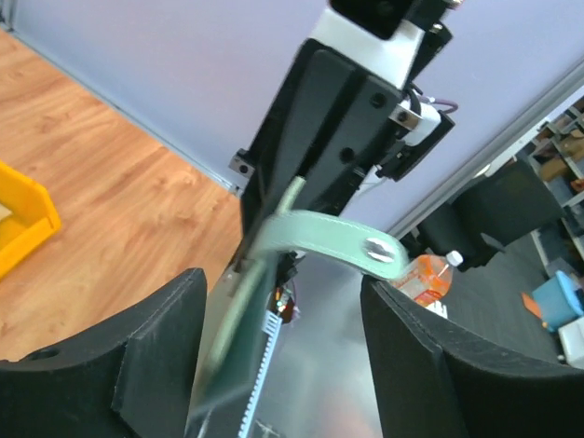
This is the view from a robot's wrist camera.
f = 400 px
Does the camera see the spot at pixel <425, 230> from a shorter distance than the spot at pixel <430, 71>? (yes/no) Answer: no
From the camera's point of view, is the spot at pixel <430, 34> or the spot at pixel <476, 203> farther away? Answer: the spot at pixel <476, 203>
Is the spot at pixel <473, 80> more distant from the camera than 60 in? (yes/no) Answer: no
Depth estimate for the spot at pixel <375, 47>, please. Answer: around 8.4 in
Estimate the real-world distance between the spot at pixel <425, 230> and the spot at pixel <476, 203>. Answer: around 20.4 in
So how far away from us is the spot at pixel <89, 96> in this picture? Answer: around 33.7 in
